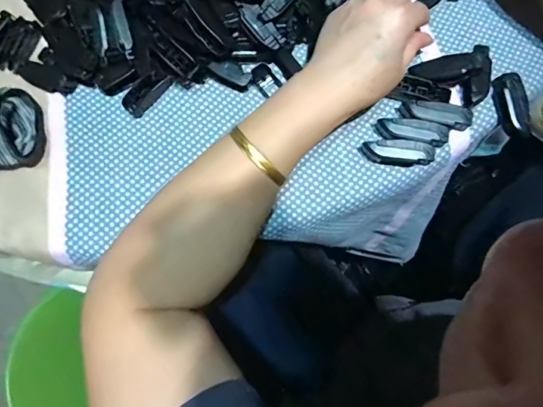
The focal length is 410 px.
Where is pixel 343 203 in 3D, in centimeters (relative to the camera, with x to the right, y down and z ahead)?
(6.4, -0.2, 35.4)

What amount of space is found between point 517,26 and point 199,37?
0.907 ft

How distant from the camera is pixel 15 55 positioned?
0.343 m

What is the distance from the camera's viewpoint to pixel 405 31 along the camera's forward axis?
26.9 cm

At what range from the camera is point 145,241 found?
265 mm

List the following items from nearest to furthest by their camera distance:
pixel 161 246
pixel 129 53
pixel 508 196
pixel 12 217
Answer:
pixel 161 246 < pixel 129 53 < pixel 12 217 < pixel 508 196

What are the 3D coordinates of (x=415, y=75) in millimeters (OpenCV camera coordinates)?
(120, -106, 320)

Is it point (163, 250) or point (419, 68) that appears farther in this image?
point (419, 68)

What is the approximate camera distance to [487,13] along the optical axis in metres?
0.337

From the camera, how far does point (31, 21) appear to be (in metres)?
0.349

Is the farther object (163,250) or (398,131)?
(398,131)

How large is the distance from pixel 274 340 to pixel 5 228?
0.828 feet

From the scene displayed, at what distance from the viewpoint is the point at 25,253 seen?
334 mm

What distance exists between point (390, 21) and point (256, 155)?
13.1 centimetres

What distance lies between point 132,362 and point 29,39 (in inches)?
11.03

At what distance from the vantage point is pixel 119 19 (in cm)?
29.9

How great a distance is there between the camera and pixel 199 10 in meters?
0.305

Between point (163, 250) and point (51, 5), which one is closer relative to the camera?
point (163, 250)

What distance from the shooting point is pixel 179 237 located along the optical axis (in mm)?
270

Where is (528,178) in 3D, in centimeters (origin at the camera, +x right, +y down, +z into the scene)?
(27.4, -2.8, 41.6)

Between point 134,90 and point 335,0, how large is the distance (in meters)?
0.185

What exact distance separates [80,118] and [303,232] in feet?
0.694

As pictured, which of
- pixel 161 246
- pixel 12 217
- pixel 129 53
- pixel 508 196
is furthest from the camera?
pixel 508 196
